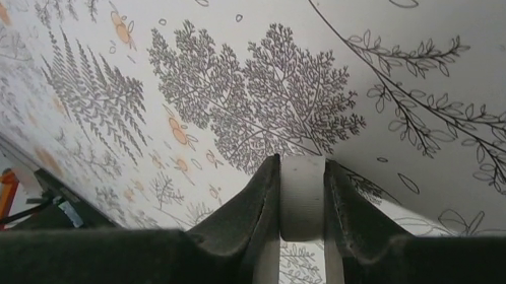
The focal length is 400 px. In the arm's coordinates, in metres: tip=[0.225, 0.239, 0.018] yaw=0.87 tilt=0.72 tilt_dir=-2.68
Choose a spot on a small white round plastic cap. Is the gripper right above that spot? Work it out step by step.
Small white round plastic cap: at (304, 196)
Going straight down, the gripper lands at: (314, 158)
Error right in the image ≈ 0.012 m, ignoring height (the point only appears left of the landing spot because of the viewpoint)
Error up in the image ≈ 0.005 m, ignoring height (the point only appears below the landing spot because of the viewpoint)
Image right, in the arm's axes = (cos(yaw), sin(yaw)) = (cos(0.87), sin(0.87)) = (0.645, 0.764)
Image up, in the arm's axes = (-sin(yaw), cos(yaw)) = (-0.764, 0.645)
Move = error right × image right + error up × image up = 0.012 × (0.645, 0.764) + 0.005 × (-0.764, 0.645) = (0.004, 0.012) m
New position = tip + move = (0.225, 0.239) + (0.004, 0.012) = (0.229, 0.251) m
Distance to move = √(0.004² + 0.012²) = 0.013 m
Lined up (within 0.02 m)? 0.013 < 0.02, so yes
